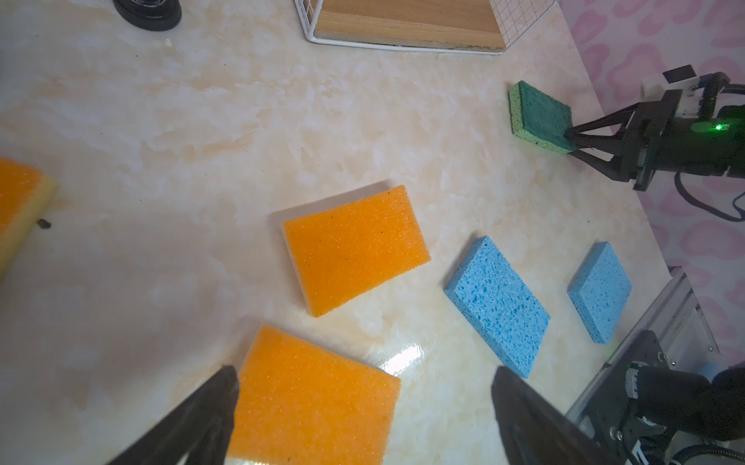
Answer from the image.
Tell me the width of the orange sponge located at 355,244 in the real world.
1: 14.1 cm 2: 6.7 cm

2

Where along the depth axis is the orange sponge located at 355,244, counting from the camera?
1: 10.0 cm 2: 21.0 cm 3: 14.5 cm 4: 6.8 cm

2

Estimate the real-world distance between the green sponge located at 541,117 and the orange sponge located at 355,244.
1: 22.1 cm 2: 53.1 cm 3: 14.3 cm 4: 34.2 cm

4

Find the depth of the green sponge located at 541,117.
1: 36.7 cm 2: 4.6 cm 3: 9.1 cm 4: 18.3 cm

1

